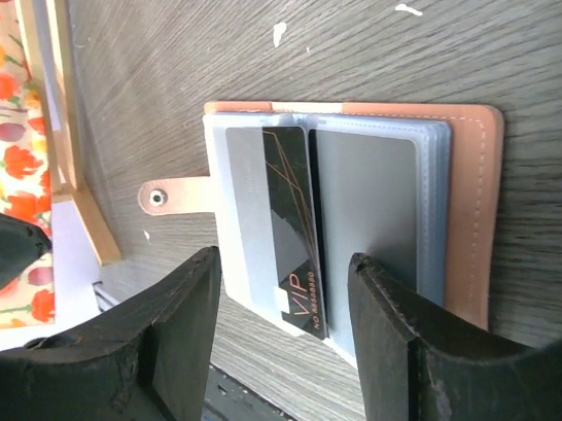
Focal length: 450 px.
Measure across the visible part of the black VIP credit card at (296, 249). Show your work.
Real size ≈ 8.3 cm
Edge pixels: (284, 127), (305, 331)
Size in the image = √((305 − 284)² + (331 − 127)²) = 205 px
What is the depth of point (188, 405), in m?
0.104
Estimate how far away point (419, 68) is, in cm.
12.6
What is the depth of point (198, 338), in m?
0.113
